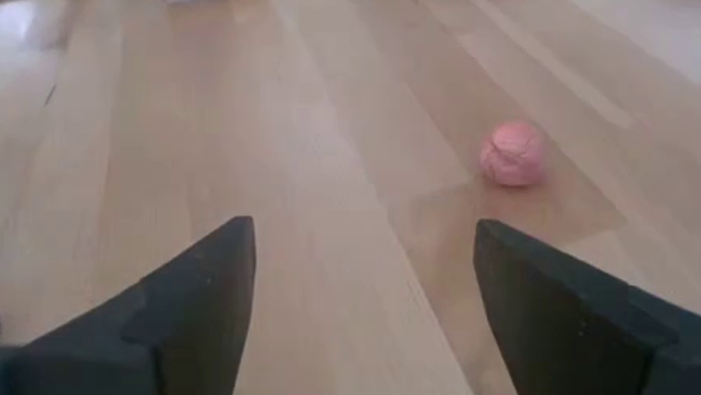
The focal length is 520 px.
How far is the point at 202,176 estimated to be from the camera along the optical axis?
0.915 feet

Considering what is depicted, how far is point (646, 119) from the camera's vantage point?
268 millimetres

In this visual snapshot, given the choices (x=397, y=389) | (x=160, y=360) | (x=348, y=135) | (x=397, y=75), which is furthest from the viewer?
(x=397, y=75)

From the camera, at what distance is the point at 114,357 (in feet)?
0.18

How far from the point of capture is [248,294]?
9.8 centimetres

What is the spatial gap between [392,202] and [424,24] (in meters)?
0.17

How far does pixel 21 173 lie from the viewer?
300 mm

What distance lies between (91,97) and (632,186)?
33.8cm

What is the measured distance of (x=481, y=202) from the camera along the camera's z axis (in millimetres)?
242

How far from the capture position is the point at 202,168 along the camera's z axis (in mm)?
283

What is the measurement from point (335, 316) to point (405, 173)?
0.09 m

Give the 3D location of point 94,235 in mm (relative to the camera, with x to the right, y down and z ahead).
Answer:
(-130, 19, 257)

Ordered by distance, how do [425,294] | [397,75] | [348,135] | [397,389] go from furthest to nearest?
[397,75] > [348,135] > [425,294] > [397,389]

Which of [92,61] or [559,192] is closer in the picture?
[559,192]

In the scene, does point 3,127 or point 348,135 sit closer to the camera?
point 348,135

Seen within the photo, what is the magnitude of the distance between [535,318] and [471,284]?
130 millimetres

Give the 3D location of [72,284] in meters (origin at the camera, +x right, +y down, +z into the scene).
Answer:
(-0.129, 0.040, 0.236)

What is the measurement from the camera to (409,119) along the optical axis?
292mm

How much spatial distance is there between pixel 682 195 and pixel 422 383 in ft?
0.47

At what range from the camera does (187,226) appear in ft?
0.83

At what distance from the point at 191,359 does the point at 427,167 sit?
0.671 feet

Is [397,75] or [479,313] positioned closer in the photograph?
[479,313]

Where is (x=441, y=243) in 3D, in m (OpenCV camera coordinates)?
(0.039, 0.020, 0.229)
